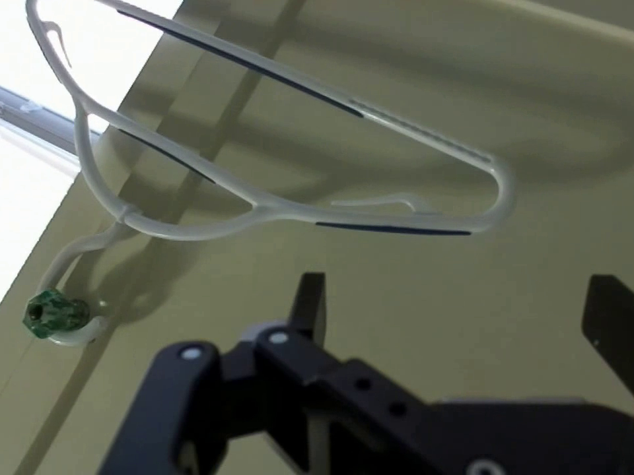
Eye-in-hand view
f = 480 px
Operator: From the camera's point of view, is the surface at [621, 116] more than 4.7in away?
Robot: yes
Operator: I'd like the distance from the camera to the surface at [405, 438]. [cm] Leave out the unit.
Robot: 7.5
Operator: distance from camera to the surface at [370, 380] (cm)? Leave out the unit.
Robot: 9.2
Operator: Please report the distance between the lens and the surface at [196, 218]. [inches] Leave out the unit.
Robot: 13.1
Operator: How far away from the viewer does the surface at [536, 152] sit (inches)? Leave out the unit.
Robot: 10.6
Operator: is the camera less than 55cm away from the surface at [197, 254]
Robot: yes
